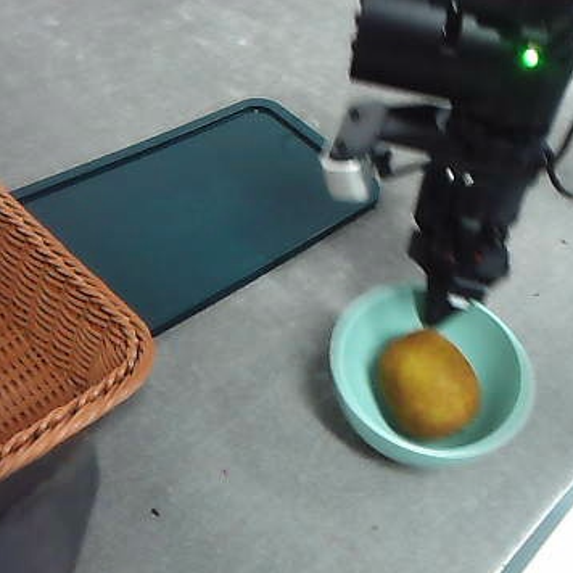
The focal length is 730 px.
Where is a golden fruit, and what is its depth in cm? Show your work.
Location: (425, 380)
Edge pixels: (384, 401), (471, 368)
Size in the image = sqrt((471 - 384)^2 + (401 - 368)^2) = 93 px
Actual size ≈ 6.0 cm
Depth = focal length * actual size / size in the image = 730 * 6.0 / 93 = 47.1 cm
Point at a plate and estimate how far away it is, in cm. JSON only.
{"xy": [190, 205], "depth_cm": 56.0}
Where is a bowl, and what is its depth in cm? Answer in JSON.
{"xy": [504, 404], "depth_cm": 44.4}
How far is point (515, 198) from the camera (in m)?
0.41
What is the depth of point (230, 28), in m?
0.74
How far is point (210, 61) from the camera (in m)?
0.70
